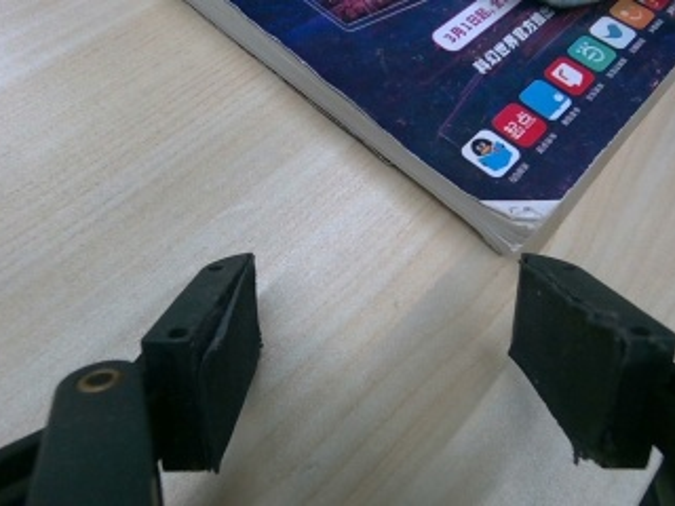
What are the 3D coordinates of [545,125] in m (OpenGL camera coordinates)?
(0.059, 0.036, -0.127)

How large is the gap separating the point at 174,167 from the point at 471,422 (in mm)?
100

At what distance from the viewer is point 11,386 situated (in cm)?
10.0

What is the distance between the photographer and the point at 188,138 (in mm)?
129

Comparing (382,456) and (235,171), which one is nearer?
(382,456)

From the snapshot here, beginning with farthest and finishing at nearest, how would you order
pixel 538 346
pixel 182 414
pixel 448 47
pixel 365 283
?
1. pixel 448 47
2. pixel 365 283
3. pixel 538 346
4. pixel 182 414

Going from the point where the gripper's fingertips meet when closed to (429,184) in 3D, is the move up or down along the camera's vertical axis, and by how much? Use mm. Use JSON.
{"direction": "up", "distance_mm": 26}

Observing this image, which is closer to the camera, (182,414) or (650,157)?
(182,414)

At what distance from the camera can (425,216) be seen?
0.125 m

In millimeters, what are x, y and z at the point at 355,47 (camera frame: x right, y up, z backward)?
(5, 61, -135)

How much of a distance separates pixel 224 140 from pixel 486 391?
9.6cm

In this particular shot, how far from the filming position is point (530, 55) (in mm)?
139

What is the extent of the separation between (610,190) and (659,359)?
0.284 ft

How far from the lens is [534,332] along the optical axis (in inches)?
3.38

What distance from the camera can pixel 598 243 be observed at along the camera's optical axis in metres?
0.125

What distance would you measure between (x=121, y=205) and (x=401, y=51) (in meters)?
0.090

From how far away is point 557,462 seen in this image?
101 mm

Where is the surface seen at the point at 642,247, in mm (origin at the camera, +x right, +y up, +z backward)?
(86, 1, -126)

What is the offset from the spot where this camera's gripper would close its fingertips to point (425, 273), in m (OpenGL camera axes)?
(0.009, 0.002, -0.005)

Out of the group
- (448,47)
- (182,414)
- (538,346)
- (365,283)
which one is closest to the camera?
(182,414)

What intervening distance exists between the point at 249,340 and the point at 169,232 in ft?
0.151

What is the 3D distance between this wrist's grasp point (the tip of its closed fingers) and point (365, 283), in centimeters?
0.7

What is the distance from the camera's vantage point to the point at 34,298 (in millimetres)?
108

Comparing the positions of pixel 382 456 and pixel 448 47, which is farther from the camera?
pixel 448 47

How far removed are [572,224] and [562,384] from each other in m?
0.064

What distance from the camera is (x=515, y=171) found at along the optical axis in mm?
118

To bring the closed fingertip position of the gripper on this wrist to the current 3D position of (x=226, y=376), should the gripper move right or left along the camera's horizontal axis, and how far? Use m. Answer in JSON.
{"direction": "left", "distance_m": 0.031}
